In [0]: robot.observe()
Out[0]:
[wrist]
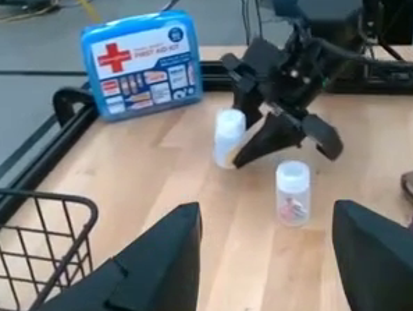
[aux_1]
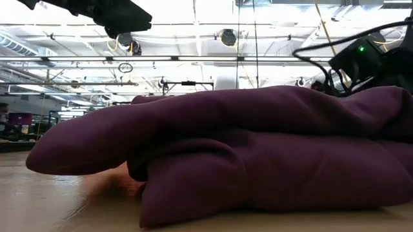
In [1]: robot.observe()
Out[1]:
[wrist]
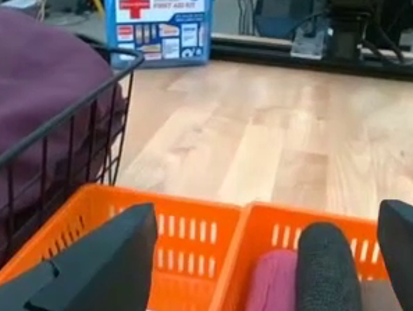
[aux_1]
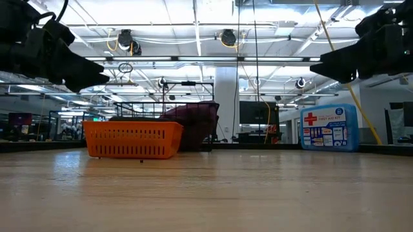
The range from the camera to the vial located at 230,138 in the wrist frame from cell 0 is 20.0 in.
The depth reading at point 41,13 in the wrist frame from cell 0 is 161.0 in.
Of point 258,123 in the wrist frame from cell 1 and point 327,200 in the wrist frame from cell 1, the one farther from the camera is point 258,123 in the wrist frame from cell 1.
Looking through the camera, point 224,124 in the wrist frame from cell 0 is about 20.0 in away.
